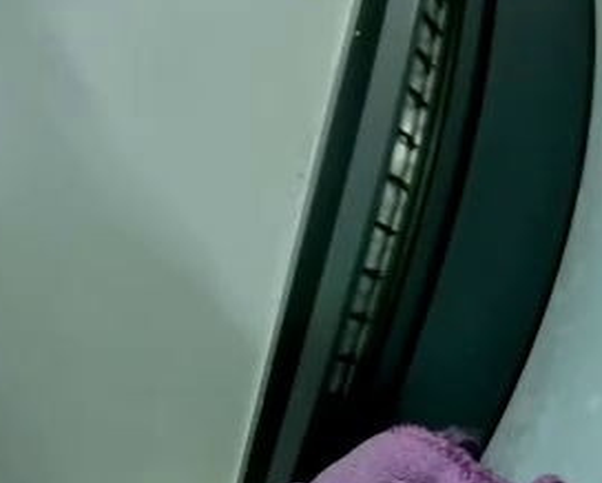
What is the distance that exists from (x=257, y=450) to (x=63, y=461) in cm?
16.0

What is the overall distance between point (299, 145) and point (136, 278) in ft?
0.41

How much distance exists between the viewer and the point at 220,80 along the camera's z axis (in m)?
0.20

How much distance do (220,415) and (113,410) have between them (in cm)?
7.6

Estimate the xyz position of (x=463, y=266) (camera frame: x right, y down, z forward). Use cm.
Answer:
(6.2, 0.7, 12.3)

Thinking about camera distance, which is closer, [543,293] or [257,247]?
[543,293]

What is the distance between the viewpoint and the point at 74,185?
0.18 m

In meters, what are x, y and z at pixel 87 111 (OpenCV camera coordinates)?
(-0.122, -0.084, 0.184)

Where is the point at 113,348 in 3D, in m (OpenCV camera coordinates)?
(-0.121, 0.062, 0.188)

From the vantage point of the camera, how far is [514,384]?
121mm

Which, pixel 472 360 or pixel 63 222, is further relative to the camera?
pixel 63 222

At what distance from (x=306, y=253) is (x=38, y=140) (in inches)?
6.84

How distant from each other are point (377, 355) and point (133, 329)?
15.3 centimetres

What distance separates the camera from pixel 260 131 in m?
0.20

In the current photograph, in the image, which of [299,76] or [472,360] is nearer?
[472,360]

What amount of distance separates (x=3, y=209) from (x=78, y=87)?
0.281 ft

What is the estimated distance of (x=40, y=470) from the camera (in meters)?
0.17

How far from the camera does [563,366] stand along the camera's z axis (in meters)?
0.10

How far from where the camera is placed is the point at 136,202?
191 millimetres

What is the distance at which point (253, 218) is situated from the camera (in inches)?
8.01

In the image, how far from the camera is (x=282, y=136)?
8.12 inches
